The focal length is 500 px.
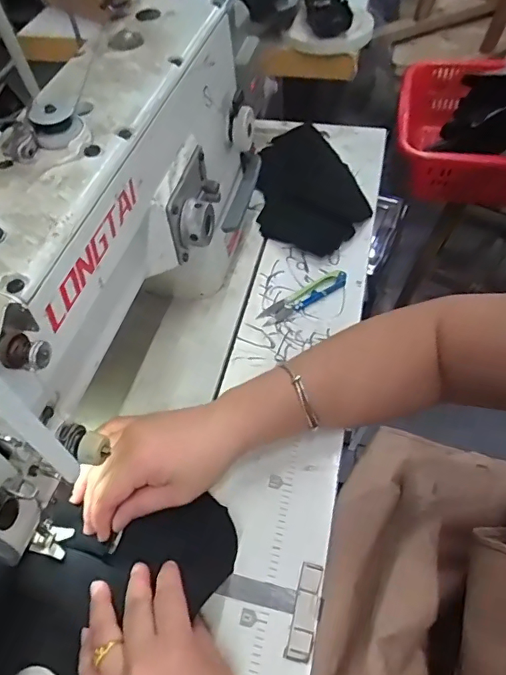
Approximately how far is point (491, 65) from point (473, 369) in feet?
2.655

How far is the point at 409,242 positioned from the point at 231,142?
96.7 cm

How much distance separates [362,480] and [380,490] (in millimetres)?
28

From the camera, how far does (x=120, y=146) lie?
0.303 meters

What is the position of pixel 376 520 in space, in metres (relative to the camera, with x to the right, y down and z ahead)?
(0.132, 0.195, 0.535)

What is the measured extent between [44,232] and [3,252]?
0.022 m

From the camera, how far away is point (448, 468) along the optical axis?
0.528 metres

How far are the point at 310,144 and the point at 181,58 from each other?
0.329 meters

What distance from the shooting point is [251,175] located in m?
0.532

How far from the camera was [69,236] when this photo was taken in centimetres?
26.5

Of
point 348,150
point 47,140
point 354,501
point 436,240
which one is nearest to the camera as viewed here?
point 47,140

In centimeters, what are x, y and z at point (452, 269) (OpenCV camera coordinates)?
(55.3, -18.8, 139.4)

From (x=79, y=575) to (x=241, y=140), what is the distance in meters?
0.394

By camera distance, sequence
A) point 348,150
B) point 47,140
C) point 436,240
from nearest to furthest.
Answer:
point 47,140
point 348,150
point 436,240

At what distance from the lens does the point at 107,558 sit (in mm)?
372

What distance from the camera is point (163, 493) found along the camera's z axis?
36.3 cm

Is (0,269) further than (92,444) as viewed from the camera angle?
No

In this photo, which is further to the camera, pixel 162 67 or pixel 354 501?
pixel 354 501

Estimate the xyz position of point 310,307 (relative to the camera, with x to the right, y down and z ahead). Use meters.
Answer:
(0.059, -0.031, 0.511)

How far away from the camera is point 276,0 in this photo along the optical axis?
25.61 inches

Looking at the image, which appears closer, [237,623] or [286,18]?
[237,623]

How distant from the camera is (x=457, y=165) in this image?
844mm

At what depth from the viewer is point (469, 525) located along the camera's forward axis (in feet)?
1.448
